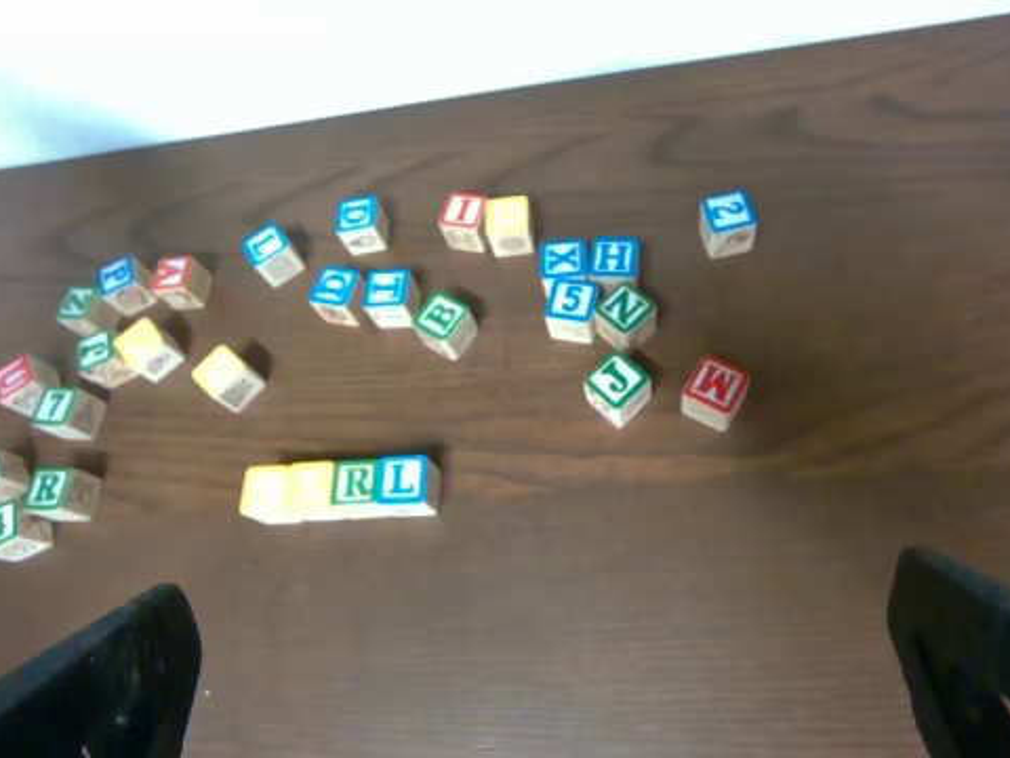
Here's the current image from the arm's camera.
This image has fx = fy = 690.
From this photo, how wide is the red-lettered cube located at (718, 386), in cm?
3.3 cm.
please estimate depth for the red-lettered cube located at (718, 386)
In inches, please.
15.8 in.
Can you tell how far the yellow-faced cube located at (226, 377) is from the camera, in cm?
47.0 cm.
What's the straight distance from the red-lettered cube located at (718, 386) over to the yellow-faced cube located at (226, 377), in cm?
32.7 cm.
